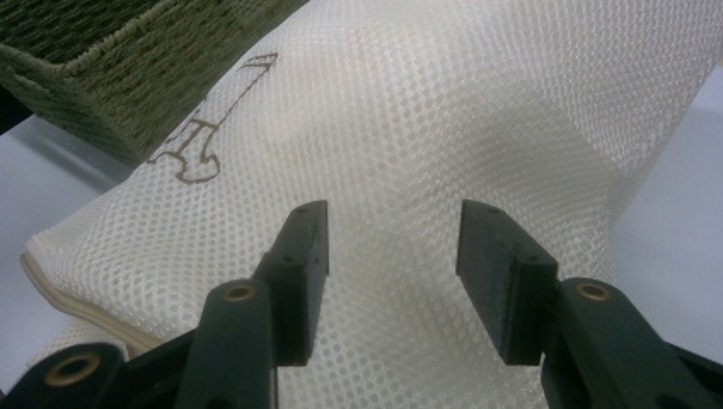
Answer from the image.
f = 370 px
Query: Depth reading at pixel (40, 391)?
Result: Maybe 4.9cm.
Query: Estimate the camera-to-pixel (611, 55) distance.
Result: 16.3cm from the camera.
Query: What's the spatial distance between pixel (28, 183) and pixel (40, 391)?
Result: About 45.0cm, straight-line.
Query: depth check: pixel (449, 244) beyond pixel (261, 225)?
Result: No
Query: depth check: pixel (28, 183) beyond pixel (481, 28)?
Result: Yes
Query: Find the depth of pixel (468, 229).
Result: I'd estimate 9.7cm.
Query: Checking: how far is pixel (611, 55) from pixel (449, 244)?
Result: Roughly 11.8cm.
